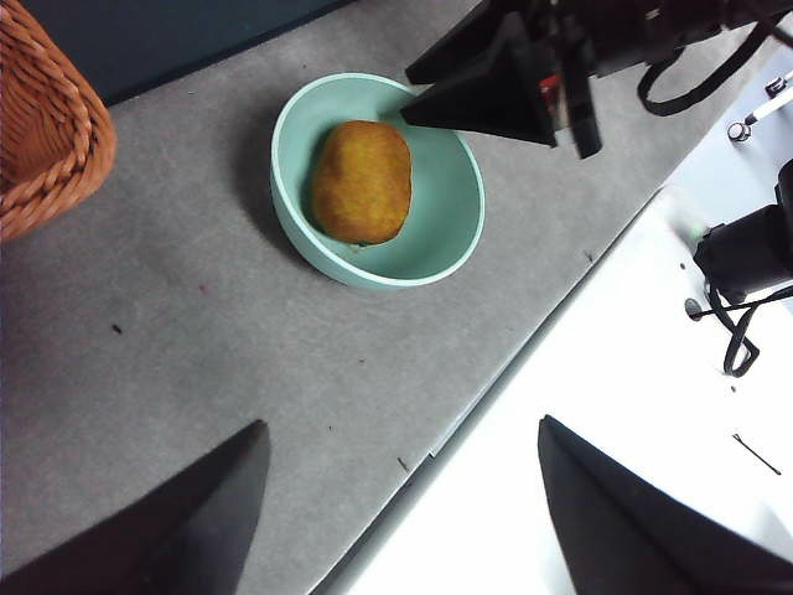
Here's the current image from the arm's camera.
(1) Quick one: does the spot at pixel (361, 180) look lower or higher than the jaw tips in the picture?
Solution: higher
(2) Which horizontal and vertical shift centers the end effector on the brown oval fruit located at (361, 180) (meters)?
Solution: 0.025m left, 0.025m up
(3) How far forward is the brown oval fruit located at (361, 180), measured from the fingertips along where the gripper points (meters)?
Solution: 0.195m
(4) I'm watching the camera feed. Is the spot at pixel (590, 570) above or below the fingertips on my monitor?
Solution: below
